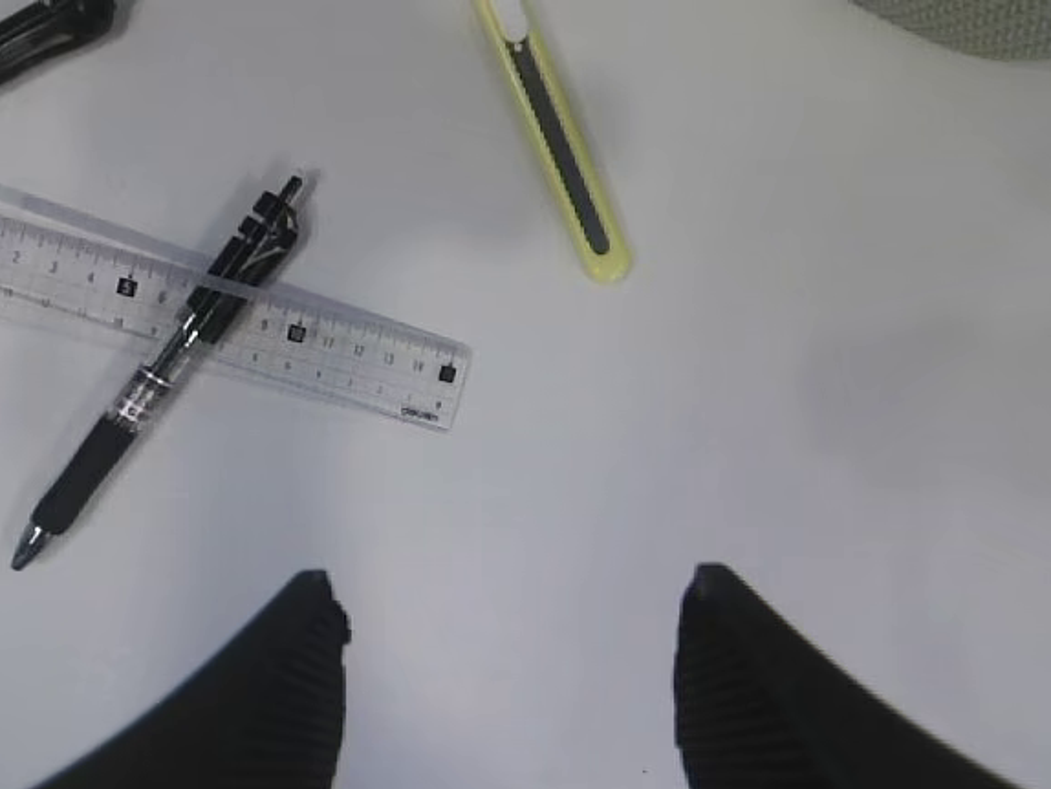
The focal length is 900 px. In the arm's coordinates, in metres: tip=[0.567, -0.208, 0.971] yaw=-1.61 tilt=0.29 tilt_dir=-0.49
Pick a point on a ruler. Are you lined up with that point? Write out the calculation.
Ruler: pixel (4, 266)
Going straight down, the gripper lands at: (426, 392)
Gap right in the image ≈ -0.121 m
Gap up in the image ≈ 0.040 m
Image right, in the arm's axes = (cos(yaw), sin(yaw)) = (cos(-1.61), sin(-1.61)) = (-0.039, -0.999)
Image up, in the arm's axes = (-sin(yaw), cos(yaw)) = (0.999, -0.039)
Move = gap right × image right + gap up × image up = -0.121 × (-0.039, -0.999) + 0.040 × (0.999, -0.039) = (0.045, 0.119) m
Goal = tip + move = (0.567, -0.208) + (0.045, 0.119) = (0.612, -0.089) m
Distance to move = √(0.045² + 0.119²) = 0.127 m
Lined up (within 0.02 m)? 0.127 ≥ 0.02, so no
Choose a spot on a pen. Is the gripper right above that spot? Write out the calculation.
Pen: pixel (257, 251)
Going straight down, the gripper lands at: (426, 392)
Gap right in the image ≈ -0.052 m
Gap up in the image ≈ 0.045 m
Image right, in the arm's axes = (cos(yaw), sin(yaw)) = (cos(-1.61), sin(-1.61)) = (-0.039, -0.999)
Image up, in the arm's axes = (-sin(yaw), cos(yaw)) = (0.999, -0.039)
Move = gap right × image right + gap up × image up = -0.052 × (-0.039, -0.999) + 0.045 × (0.999, -0.039) = (0.047, 0.050) m
Goal = tip + move = (0.567, -0.208) + (0.047, 0.050) = (0.614, -0.158) m
Distance to move = √(0.047² + 0.050²) = 0.069 m
Lined up (within 0.02 m)? 0.069 ≥ 0.02, so no
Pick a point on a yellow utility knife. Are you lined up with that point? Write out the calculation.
Yellow utility knife: pixel (553, 129)
Going straight down, the gripper lands at: (426, 392)
Gap right in the image ≈ 0.042 m
Gap up in the image ≈ 0.085 m
Image right, in the arm's axes = (cos(yaw), sin(yaw)) = (cos(-1.61), sin(-1.61)) = (-0.039, -0.999)
Image up, in the arm's axes = (-sin(yaw), cos(yaw)) = (0.999, -0.039)
Move = gap right × image right + gap up × image up = 0.042 × (-0.039, -0.999) + 0.085 × (0.999, -0.039) = (0.083, -0.045) m
Goal = tip + move = (0.567, -0.208) + (0.083, -0.045) = (0.650, -0.253) m
Distance to move = √(0.083² + (-0.045)²) = 0.094 m
Lined up (within 0.02 m)? 0.094 ≥ 0.02, so no
